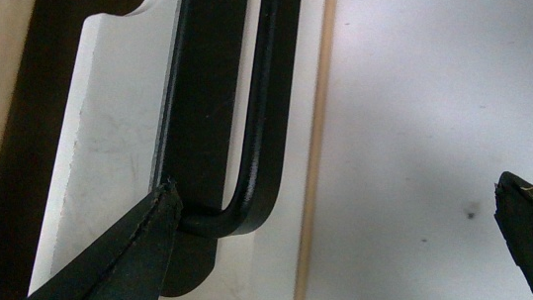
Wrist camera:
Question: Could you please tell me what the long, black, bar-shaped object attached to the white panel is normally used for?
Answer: Gripping and pulling something open.

Question: My camera shows the handle near (271, 49); should I move up or down in this frame to point straight at it?
Answer: up

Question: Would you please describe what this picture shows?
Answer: The picture shows a close-up, tilted view of a black handle on a white panel beside a pale, lightly marked surface, with dark gripper fingers at the edges.

Question: How much reach is still needed along the approach axis to get level with the handle near (271, 49)? In centimeters, please. A rough figure will do.
Answer: 3

Question: Should the end effector go left or right so it's aligned with the handle near (271, 49)?
Answer: left

